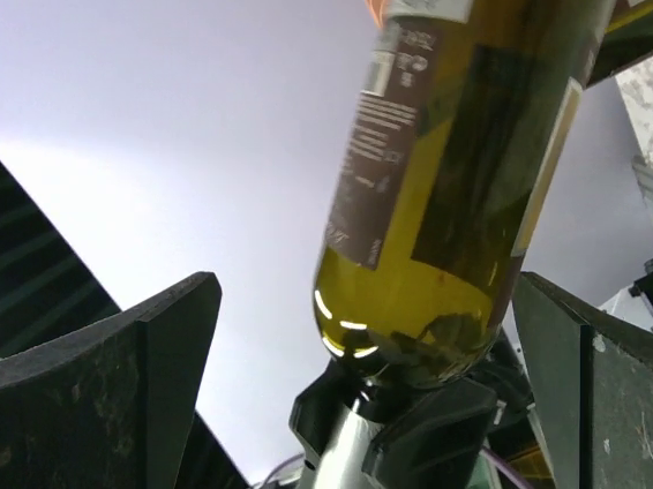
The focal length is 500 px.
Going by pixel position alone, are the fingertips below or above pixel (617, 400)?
above
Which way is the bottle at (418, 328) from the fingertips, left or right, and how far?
0.015 m right
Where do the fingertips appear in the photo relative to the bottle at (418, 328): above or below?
above
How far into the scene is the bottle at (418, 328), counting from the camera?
0.148 m
